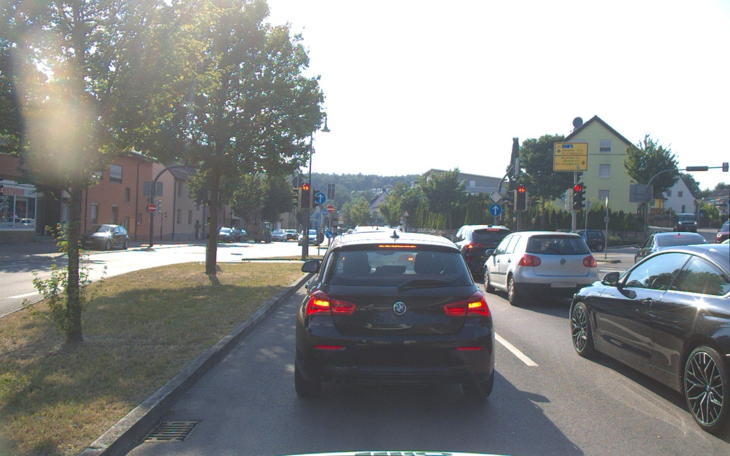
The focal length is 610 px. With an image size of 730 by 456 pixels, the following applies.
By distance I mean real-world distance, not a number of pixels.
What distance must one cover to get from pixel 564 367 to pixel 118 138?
5674mm

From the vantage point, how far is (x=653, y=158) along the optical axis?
187ft

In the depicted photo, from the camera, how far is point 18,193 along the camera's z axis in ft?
115

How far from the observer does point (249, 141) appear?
16395 mm

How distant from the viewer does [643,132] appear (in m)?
59.4

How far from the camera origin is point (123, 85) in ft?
21.3

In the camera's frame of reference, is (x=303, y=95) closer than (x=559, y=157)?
Yes

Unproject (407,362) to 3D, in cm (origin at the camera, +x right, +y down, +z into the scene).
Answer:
(29, 105, 489)

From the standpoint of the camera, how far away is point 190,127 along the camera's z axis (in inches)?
598

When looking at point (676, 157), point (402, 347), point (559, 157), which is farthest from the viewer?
point (676, 157)

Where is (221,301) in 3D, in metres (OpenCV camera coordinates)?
(-2.76, 1.37, 11.37)

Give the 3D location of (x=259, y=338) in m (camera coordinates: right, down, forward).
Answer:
(-1.52, 1.49, 8.36)

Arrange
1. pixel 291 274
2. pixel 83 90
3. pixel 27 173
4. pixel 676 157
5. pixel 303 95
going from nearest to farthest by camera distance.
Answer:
1. pixel 83 90
2. pixel 303 95
3. pixel 291 274
4. pixel 27 173
5. pixel 676 157

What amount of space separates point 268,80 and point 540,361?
399 inches

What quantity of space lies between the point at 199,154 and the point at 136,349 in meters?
9.45

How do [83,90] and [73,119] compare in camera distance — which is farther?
[83,90]

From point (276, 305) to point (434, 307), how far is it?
22.7 ft

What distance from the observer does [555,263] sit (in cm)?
1198

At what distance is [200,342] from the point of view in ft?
24.0

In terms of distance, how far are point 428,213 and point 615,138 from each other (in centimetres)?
2269

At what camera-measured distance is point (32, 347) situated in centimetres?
694

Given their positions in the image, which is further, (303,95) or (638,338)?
(303,95)

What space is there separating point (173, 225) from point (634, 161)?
148 ft
